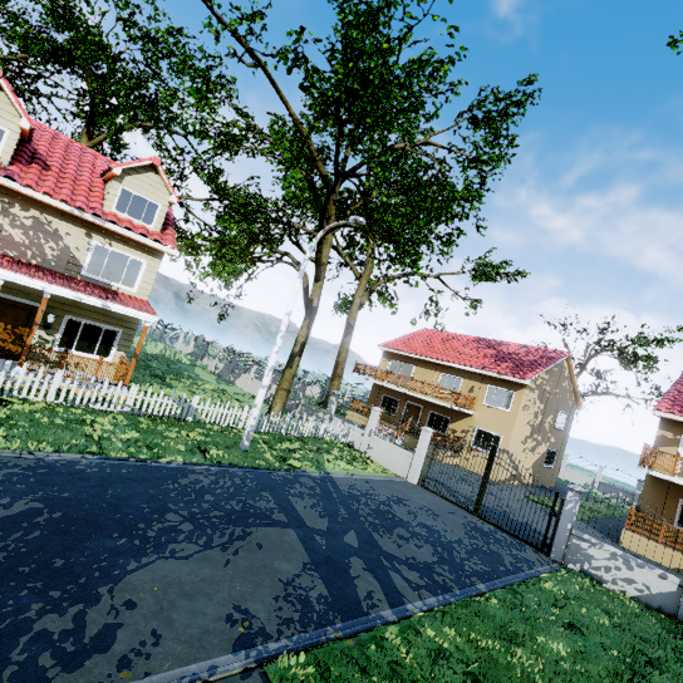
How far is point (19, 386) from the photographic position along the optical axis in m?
12.3

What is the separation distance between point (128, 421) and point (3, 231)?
7.81 meters

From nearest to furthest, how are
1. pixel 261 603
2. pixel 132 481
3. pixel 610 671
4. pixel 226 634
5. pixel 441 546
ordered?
pixel 226 634 → pixel 261 603 → pixel 610 671 → pixel 132 481 → pixel 441 546

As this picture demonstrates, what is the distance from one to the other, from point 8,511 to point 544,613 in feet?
35.3

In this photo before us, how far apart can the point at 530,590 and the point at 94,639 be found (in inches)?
369

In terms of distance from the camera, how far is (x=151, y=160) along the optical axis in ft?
53.4

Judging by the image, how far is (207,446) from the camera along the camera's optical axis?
43.9 feet

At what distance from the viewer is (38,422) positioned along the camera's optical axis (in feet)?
36.0

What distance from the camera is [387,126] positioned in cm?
1776

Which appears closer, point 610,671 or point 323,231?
point 610,671

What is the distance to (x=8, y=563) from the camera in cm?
573

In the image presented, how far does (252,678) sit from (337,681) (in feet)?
3.70

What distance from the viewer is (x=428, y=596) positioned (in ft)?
27.2

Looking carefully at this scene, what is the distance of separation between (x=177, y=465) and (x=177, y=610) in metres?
6.09

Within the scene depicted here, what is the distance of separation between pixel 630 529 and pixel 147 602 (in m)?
21.7

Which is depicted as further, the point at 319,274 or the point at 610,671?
the point at 319,274

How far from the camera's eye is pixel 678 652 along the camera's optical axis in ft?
29.0

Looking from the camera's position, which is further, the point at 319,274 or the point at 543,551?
the point at 319,274

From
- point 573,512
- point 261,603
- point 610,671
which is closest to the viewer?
point 261,603

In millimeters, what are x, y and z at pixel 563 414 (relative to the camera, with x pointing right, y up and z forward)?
(17208, -5683, 30503)

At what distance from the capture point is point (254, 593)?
6679 millimetres

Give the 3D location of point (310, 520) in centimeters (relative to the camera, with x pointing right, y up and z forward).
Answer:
(-76, -456, 1030)

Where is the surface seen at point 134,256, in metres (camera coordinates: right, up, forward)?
(-8.38, 3.46, 16.68)
